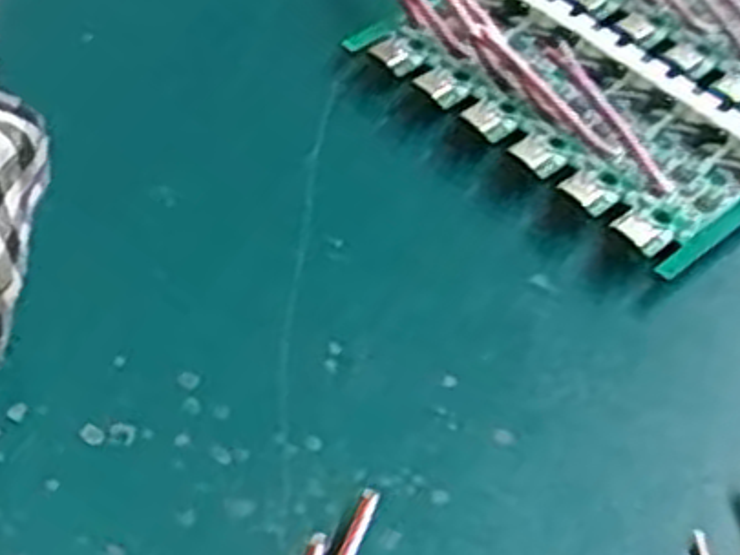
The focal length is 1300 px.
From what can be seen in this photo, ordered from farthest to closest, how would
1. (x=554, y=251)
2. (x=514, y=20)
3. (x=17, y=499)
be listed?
(x=514, y=20)
(x=554, y=251)
(x=17, y=499)

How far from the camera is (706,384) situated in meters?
0.29

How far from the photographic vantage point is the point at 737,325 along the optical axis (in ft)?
1.00

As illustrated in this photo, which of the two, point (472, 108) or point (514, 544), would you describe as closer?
point (514, 544)

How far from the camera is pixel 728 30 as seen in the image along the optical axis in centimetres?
35.9

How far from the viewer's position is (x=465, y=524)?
0.843ft

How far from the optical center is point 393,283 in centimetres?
29.9

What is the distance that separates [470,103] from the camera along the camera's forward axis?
1.088ft

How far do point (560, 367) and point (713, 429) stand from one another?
0.03 metres

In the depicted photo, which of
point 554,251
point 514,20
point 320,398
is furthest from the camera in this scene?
point 514,20

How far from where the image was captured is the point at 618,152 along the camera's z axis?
32.4 centimetres

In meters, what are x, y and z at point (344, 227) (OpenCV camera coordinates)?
(-0.006, -0.012, 0.310)

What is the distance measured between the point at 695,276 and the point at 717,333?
14 millimetres

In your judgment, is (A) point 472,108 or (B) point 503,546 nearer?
(B) point 503,546

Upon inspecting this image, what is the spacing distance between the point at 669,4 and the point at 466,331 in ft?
0.42

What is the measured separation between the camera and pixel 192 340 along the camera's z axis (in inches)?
11.00

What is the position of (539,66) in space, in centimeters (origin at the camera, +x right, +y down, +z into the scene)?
(4.3, -5.4, 33.8)

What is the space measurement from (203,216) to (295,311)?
36mm

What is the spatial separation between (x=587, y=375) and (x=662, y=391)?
0.054ft

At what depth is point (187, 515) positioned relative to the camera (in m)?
0.25

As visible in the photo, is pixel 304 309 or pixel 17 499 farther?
pixel 304 309

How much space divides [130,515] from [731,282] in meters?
0.15

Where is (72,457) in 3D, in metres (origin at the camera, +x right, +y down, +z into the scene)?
(-0.060, 0.036, 0.256)
